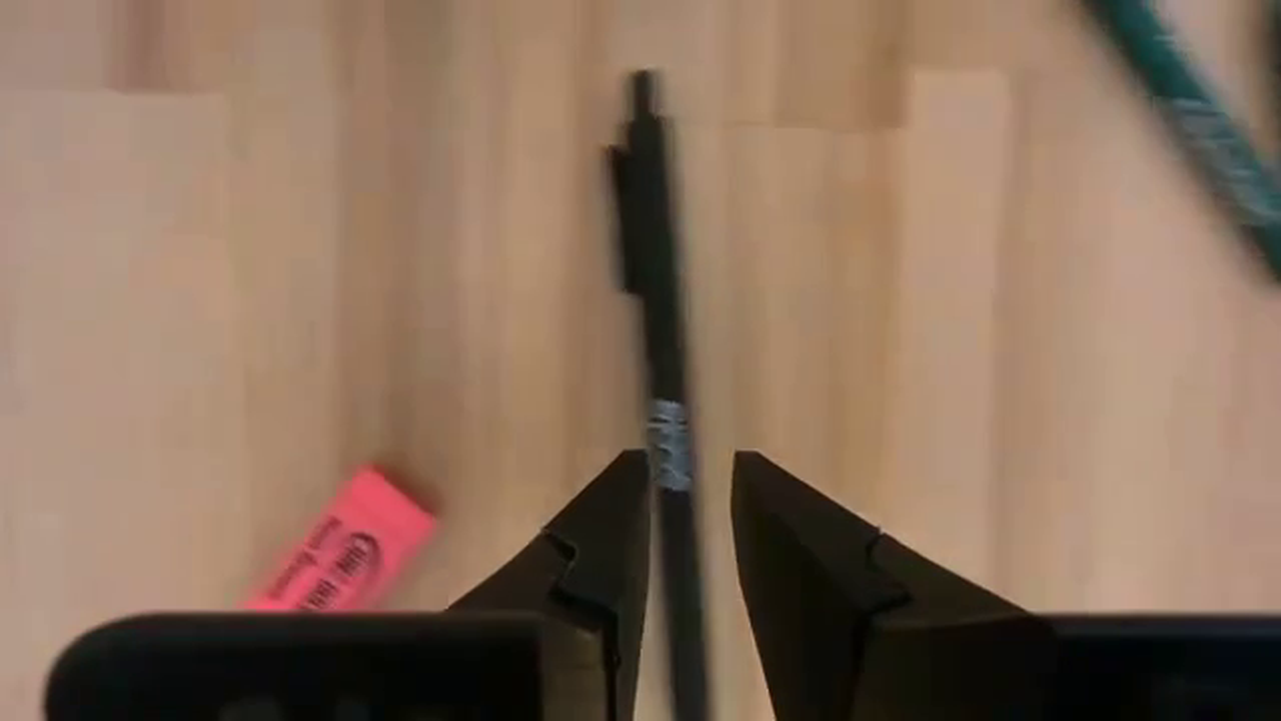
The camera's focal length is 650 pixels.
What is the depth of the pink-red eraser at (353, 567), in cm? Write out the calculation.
Real size ~ 1.9 cm
Endpoints: (309, 533), (383, 591)
Apparent size = sqrt((383 - 309)**2 + (591 - 533)**2) = 94 px
Distance from the camera = focal length * real size / apparent size = 650 * 1.9 / 94 = 13.1 cm
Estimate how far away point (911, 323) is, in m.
0.14
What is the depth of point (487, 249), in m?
0.14
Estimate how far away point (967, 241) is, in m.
0.14
